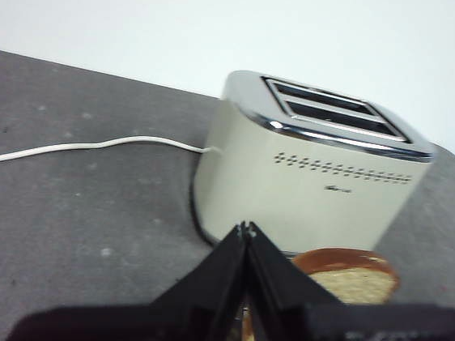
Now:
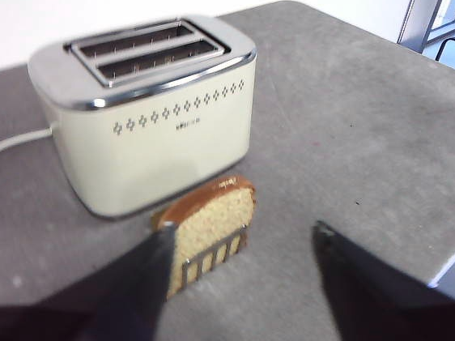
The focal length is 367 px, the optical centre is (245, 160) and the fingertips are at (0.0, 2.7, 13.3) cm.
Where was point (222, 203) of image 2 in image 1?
[360, 280]
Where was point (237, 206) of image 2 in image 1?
[371, 294]
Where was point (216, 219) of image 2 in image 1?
[343, 294]
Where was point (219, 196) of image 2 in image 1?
[364, 269]
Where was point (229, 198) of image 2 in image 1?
[370, 279]
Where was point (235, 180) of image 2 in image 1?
[386, 262]
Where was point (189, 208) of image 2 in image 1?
[328, 263]
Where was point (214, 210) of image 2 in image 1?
[348, 283]
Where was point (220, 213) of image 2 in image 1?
[351, 290]
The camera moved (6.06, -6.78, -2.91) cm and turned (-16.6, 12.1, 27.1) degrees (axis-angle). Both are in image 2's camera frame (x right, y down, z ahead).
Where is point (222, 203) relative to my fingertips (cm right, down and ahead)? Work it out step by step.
Same point in image 1: (360, 280)
Lens distortion: small
Without the rotation = (360, 280) rotated by (16.6, -12.1, -27.1) degrees = (293, 128)
Parallax in y = 128 - 203 = -75 px
Pixels from centre = 128 - 160 = -32 px
Depth = (focal length * move down - pixels from centre * move ahead) / parallax = (367 * (-6.78) - (-32) * (-2.91)) / (-75) = (-2488.26 - 93.12) / (-75) = -2581.38 / (-75) = 34.4 cm
Right of the camera = (x - centre x) * depth / focal length = (222 - 245) * 34.4 / 367 = -2.2 cm
Down from the camera = (y - centre y) * depth / focal length = (203 - 160) * 34.4 / 367 = 4.0 cm
From the fingertips = (right, down, depth) - fingertips = (-2.2, 4.0, 34.4) - (0.0, 2.7, 13.3) = (-2.2, 1.3, 21.1) cm
Would closing now pinch that exact spot? no
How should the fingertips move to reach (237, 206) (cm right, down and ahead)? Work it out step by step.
Same point in image 1: (371, 294)
Lens distortion: small
Without the rotation = (371, 294) rotated by (16.6, -12.1, -27.1) degrees = (307, 134)
Parallax in y = 134 - 206 = -72 px
Pixels from centre = 134 - 160 = -26 px
Depth = (focal length * move down - pixels from centre * move ahead) / parallax = (367 * (-6.78) - (-26) * (-2.91)) / (-72) = (-2488.26 - 75.66) / (-72) = -2563.92 / (-72) = 35.6 cm
Right of the camera = (x - centre x) * depth / focal length = (237 - 245) * 35.6 / 367 = -0.8 cm
Down from the camera = (y - centre y) * depth / focal length = (206 - 160) * 35.6 / 367 = 4.5 cm
From the fingertips = (right, down, depth) - fingertips = (-0.8, 4.5, 35.6) - (0.0, 2.7, 13.3) = (-0.8, 1.8, 22.3) cm
Would closing now pinch that exact spot? no
